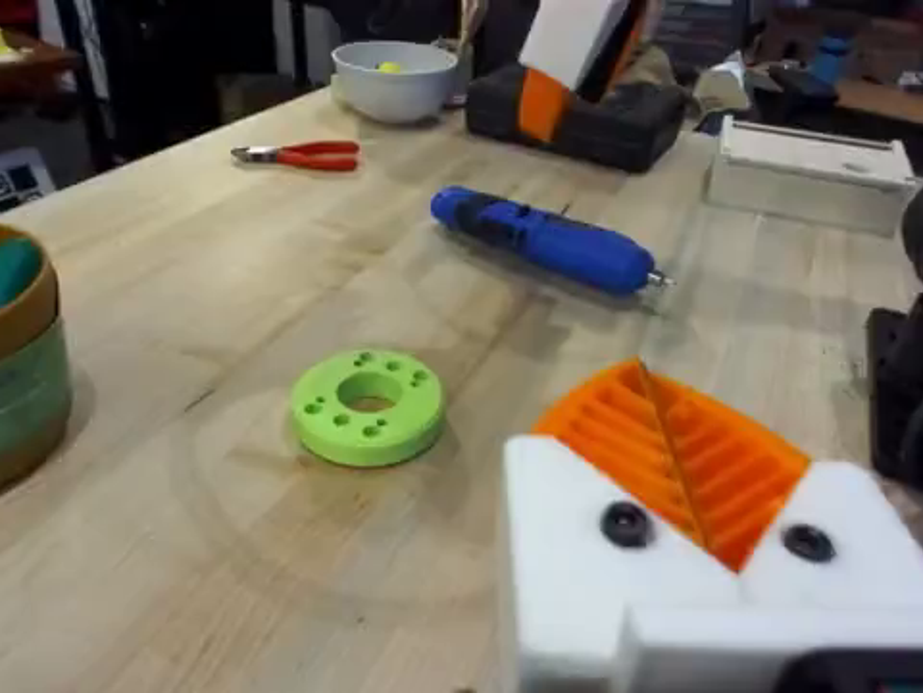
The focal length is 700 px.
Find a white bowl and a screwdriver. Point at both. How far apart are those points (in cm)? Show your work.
White bowl: at (397, 97), depth ≈ 81.8 cm
Screwdriver: at (568, 247), depth ≈ 55.3 cm
Difference across the image ≈ 27.0 cm
Depth difference = 81.8 − 55.3 = 26.5 cm
Straight-line distance = √(difference across the image² + depth difference²) = √(27.0² + 26.5²) = 37.8 cm
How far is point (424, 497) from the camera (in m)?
0.375
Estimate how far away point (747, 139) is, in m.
0.747
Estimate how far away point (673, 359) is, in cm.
49.5
